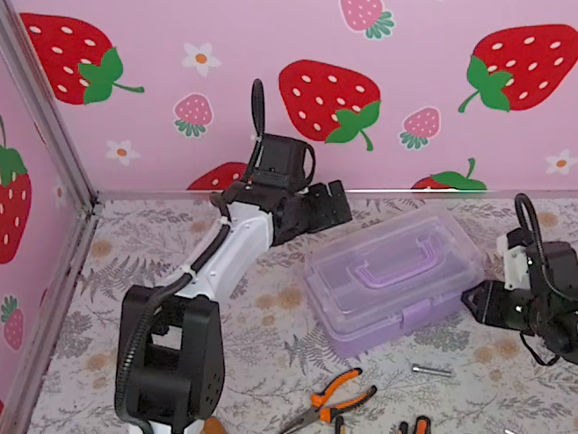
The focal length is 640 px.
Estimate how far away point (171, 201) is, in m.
1.241
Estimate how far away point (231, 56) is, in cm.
106.2
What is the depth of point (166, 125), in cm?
115.0
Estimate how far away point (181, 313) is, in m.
0.641
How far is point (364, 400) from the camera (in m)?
0.962
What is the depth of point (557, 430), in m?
0.937
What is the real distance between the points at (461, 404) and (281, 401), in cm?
27.2
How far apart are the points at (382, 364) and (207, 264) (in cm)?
42.9
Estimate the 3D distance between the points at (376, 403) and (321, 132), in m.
0.502
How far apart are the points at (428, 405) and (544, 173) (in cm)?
53.9
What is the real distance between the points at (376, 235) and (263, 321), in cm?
23.5
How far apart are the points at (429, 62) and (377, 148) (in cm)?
19.9
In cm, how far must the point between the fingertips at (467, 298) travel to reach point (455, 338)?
7.6
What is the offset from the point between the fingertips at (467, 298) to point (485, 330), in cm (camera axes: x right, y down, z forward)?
3.5, 5.6, 3.9
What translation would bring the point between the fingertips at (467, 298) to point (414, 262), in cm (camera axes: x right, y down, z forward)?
-8.6, -5.7, -2.0
